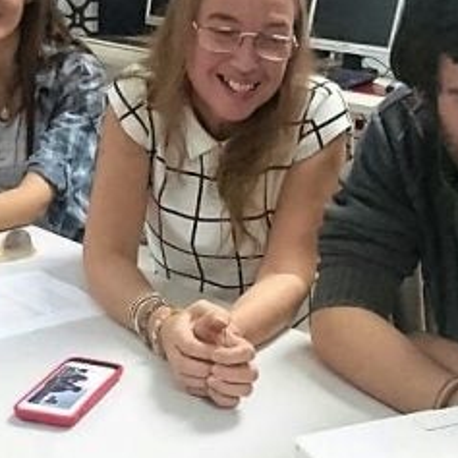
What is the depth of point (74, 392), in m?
1.194
